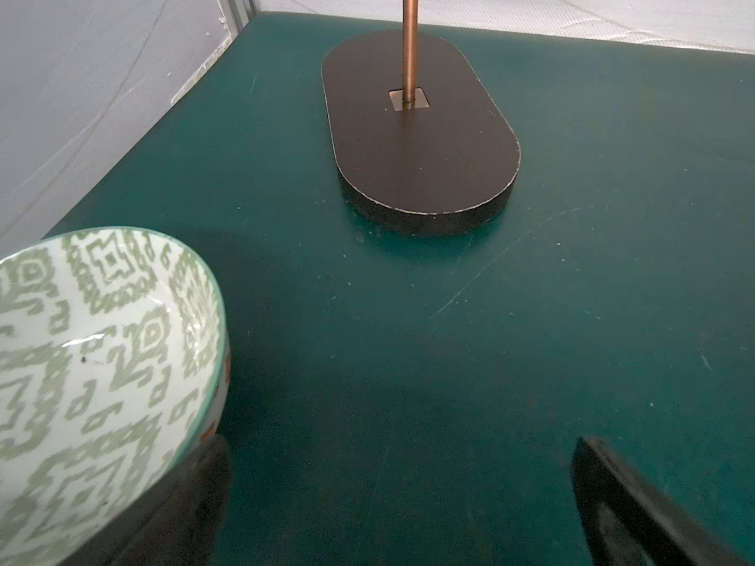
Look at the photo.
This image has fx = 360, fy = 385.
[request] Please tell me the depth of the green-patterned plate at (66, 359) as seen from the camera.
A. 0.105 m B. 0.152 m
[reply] B
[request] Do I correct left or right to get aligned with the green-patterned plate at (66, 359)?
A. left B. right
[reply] A
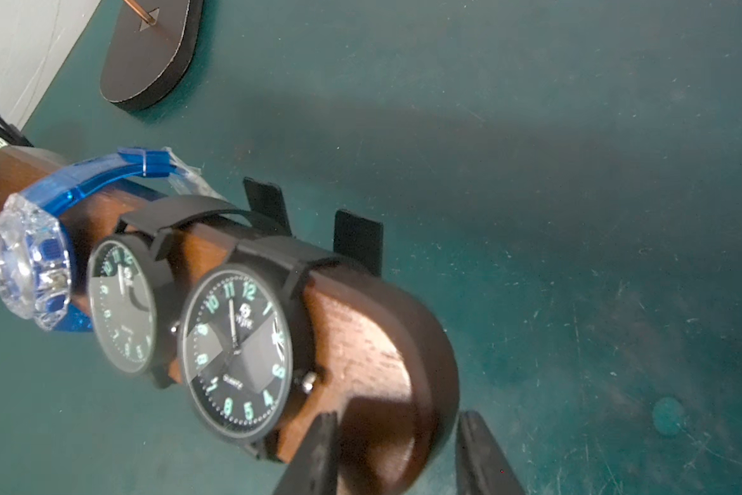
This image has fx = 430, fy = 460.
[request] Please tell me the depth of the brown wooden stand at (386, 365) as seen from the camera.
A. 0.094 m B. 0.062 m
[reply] A
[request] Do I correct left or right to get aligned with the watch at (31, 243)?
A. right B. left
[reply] B
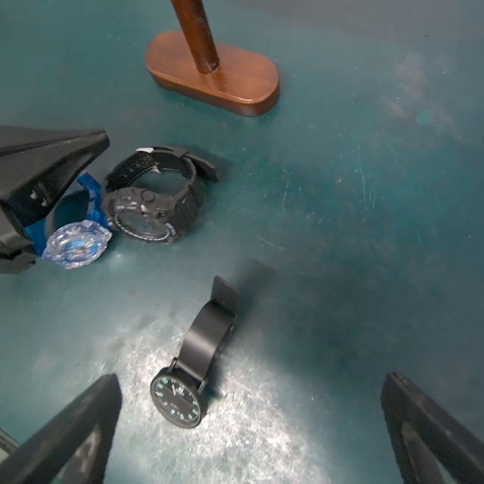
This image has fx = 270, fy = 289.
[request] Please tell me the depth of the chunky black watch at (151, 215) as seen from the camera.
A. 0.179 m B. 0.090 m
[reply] A
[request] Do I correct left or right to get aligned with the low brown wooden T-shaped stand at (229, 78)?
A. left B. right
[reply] A
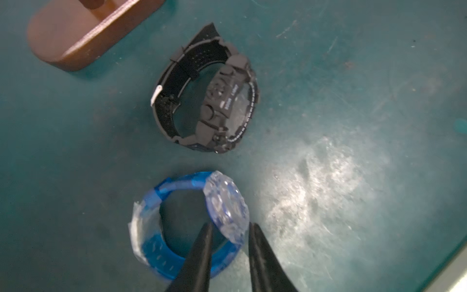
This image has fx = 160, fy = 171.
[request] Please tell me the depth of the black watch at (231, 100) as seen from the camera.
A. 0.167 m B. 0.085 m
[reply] B
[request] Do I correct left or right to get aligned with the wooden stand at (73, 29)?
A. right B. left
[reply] B
